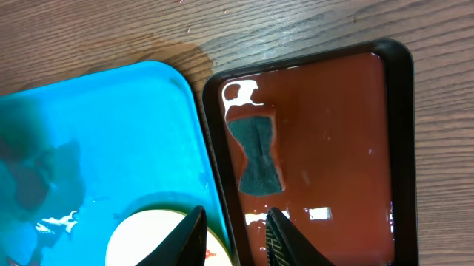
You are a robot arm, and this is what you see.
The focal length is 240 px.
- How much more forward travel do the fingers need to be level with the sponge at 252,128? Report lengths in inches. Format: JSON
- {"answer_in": 5.9}
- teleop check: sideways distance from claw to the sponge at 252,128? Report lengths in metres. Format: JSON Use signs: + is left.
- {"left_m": -0.017}
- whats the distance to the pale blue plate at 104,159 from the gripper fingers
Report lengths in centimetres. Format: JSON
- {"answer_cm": 28.2}
